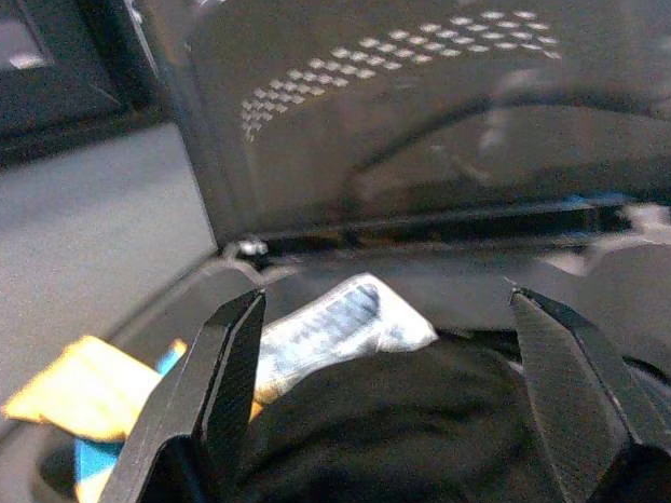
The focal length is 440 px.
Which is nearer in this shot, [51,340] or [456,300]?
[456,300]

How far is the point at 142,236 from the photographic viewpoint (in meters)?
0.567

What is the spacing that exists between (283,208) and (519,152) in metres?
0.214

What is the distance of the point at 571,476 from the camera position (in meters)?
0.080

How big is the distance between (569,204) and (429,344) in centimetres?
13.5

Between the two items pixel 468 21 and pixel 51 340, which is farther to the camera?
pixel 51 340

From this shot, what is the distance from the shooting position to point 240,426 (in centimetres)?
8.6

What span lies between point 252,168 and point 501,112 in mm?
225

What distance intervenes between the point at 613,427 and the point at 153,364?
358 mm

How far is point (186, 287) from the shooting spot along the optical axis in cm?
40.7

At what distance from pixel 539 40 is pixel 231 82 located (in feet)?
0.815

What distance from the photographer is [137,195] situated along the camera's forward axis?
560 millimetres

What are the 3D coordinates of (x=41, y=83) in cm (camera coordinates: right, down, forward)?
(-33.1, -18.9, 48.7)

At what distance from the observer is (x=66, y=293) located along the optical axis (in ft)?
1.604

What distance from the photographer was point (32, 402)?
0.278 m

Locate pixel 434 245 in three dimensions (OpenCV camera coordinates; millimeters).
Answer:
(79, -5, 350)

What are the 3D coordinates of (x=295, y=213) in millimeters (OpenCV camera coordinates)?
(-38, -36, 414)

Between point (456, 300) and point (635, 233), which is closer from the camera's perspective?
point (635, 233)

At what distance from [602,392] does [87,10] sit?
65.2 cm

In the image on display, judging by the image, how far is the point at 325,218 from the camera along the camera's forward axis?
1.327 feet

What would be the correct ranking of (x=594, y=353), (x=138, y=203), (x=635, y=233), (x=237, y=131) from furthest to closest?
(x=138, y=203) → (x=237, y=131) → (x=635, y=233) → (x=594, y=353)

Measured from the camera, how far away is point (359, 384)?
245 millimetres

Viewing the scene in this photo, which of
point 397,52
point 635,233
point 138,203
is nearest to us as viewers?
point 635,233
